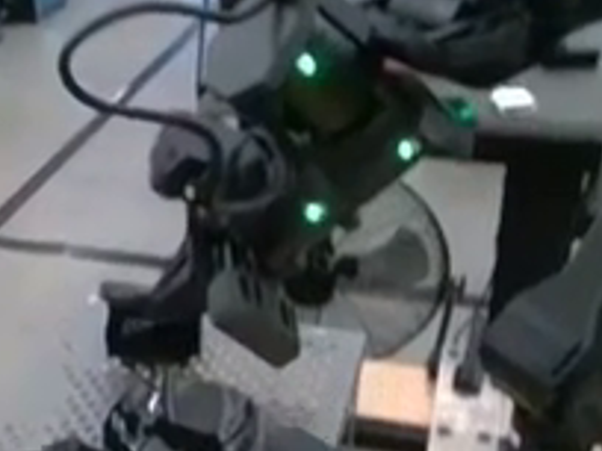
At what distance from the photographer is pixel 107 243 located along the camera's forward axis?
291.1 cm

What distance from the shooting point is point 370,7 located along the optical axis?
1.702 ft

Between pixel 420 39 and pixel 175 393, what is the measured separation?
23.5cm

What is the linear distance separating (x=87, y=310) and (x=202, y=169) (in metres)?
0.227

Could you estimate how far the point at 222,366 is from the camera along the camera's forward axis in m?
0.636

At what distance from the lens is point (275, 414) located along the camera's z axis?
59.8 centimetres

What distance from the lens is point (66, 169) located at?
133.08 inches

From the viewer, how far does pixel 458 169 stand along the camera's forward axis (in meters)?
3.308

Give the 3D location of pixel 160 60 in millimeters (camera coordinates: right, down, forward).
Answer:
(-648, -754, 4398)

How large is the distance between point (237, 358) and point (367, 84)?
219mm

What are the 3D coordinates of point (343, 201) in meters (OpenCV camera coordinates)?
(0.020, -0.012, 0.550)

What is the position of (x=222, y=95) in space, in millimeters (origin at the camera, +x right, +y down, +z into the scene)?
(-42, -67, 503)

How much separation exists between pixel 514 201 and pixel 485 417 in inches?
12.67

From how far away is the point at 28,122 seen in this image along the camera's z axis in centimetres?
379.9

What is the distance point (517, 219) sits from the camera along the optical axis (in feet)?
3.528

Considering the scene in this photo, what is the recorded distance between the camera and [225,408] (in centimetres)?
55.3
